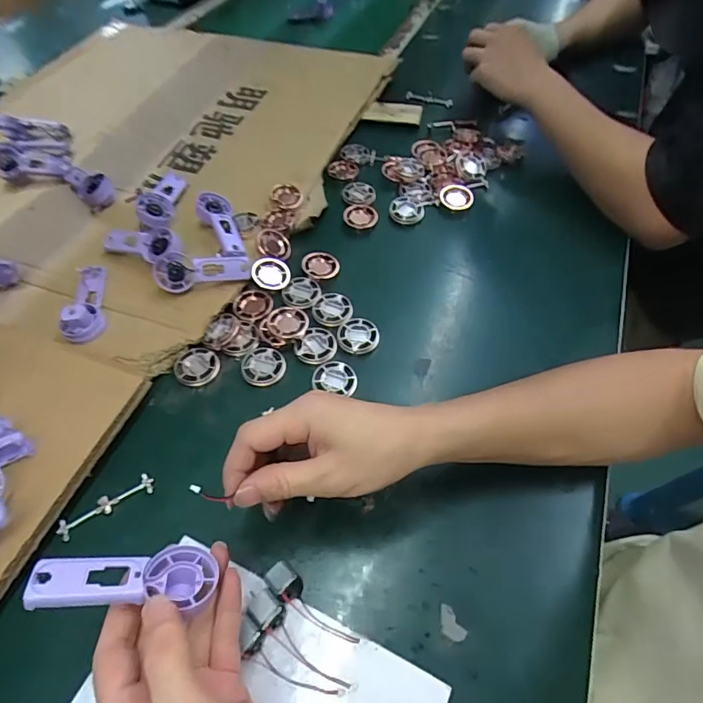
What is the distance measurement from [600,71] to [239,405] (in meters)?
0.780

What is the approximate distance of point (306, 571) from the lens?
0.340 metres

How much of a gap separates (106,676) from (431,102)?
74.9cm

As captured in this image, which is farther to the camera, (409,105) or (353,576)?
(409,105)

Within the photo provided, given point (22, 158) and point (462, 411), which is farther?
point (22, 158)

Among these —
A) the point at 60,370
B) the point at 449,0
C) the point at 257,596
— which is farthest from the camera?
the point at 449,0

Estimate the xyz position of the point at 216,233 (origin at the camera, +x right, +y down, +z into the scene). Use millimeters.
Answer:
(-148, -130, 514)

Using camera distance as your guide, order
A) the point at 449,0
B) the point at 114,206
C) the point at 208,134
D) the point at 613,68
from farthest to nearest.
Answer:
the point at 449,0 → the point at 613,68 → the point at 208,134 → the point at 114,206

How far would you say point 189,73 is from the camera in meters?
0.700

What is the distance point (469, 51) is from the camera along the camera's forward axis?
0.636 metres

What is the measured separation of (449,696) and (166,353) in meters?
0.353

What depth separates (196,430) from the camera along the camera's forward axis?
16.05 inches

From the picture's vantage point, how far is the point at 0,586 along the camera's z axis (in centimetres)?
31.6

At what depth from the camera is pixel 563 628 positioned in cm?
31.7

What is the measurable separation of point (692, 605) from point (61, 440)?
0.453 metres

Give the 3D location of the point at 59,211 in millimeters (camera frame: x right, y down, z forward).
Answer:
(-359, -173, 578)

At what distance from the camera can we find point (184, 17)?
0.959m

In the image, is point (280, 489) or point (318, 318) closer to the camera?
point (280, 489)

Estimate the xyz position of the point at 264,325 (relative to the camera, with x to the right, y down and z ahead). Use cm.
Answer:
(-8.5, -2.5, 45.7)

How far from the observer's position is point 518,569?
339mm

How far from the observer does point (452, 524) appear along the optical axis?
14.11 inches

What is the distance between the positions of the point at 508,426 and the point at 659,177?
355mm

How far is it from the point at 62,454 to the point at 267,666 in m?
0.222
